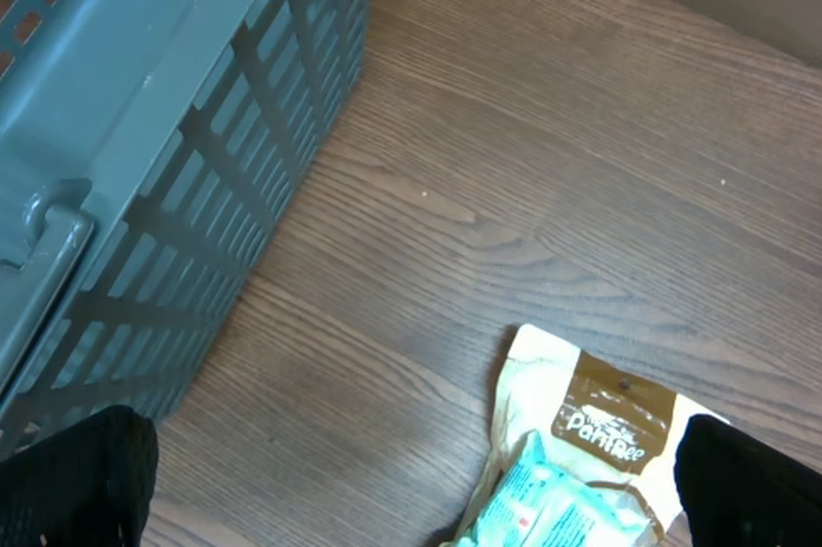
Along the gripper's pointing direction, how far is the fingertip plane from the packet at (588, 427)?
About 0.194 m.
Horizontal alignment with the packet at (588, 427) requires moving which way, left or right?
Right.
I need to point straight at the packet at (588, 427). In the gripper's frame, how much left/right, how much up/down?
Right by 0.116 m and down by 0.188 m.
